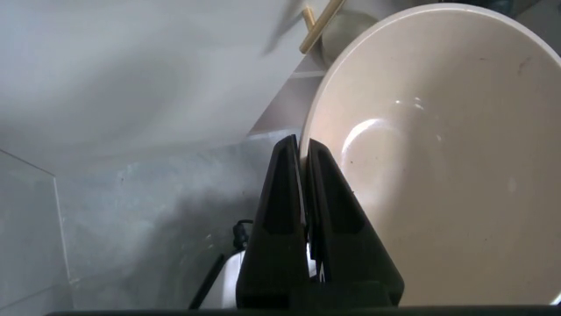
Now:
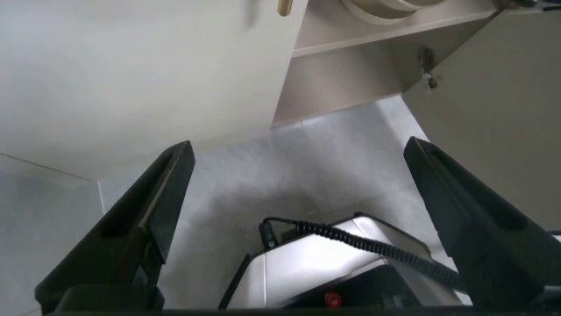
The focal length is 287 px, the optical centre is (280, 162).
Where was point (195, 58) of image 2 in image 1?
[212, 73]
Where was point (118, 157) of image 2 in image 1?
[94, 153]
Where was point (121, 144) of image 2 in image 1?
[105, 141]
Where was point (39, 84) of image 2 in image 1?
[66, 80]
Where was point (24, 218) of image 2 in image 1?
out of view
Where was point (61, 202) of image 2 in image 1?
[22, 196]
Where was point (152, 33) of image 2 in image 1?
[189, 50]
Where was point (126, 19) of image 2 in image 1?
[175, 37]
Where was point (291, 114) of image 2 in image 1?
[261, 125]
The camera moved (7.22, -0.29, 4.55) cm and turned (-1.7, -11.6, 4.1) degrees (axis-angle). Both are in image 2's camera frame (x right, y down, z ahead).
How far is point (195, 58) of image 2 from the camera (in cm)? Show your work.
Match in image 1: (212, 73)
Lens distortion: small
Corrected for the turn = (212, 73) rotated by (1.7, 11.6, -4.1) degrees = (265, 69)
Disparity in x = 265 - 195 = 70 px
Pixels from centre = 265 - 280 = -15 px
Depth = (focal length × move right - pixels from centre × move ahead) / disparity = (287 × 7.22 - (-15) × 4.55) / 70 = (2072.14 - (-68.25)) / 70 = 2140.39 / 70 = 30.6 cm
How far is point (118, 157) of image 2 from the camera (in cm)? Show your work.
Match in image 1: (94, 153)
Lens distortion: small
Corrected for the turn = (94, 153) rotated by (1.7, 11.6, -4.1) degrees = (167, 156)
Disparity in x = 167 - 118 = 49 px
Pixels from centre = 167 - 280 = -113 px
Depth = (focal length × move right - pixels from centre × move ahead) / disparity = (287 × 7.22 - (-113) × 4.55) / 49 = (2072.14 - (-514.15)) / 49 = 2586.29 / 49 = 52.8 cm
